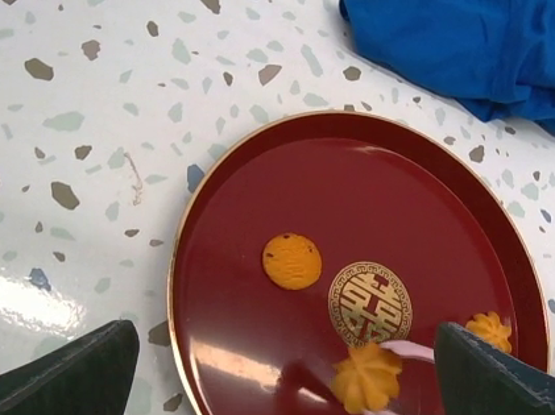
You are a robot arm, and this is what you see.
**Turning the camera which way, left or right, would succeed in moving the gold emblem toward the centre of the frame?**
Right

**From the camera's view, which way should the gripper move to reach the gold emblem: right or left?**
Right

